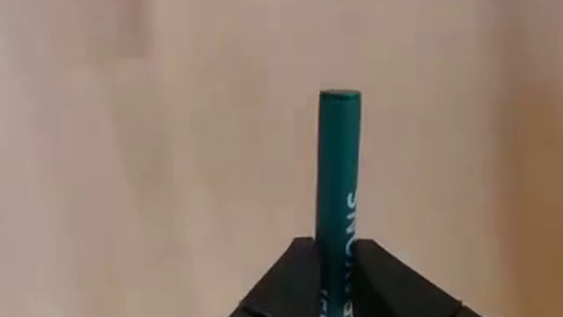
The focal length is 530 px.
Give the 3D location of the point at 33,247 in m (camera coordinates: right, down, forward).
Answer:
(-0.081, 0.029, 0.174)

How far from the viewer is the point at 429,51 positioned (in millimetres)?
171

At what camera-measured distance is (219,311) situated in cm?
18.2

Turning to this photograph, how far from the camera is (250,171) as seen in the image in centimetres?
17.4

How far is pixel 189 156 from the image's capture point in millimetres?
172

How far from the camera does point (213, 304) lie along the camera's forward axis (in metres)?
0.181

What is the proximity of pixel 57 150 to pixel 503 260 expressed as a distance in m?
0.156

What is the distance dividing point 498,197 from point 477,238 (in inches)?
0.63

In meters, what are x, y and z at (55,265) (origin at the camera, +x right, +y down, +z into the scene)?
(-0.075, 0.036, 0.176)

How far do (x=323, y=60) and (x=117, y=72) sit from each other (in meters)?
0.065

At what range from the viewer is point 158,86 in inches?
6.63

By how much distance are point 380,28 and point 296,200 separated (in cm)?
6.2

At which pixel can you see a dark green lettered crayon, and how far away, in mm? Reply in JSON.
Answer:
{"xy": [339, 182], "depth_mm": 95}

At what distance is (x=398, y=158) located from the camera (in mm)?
176

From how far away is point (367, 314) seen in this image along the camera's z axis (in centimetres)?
9.0
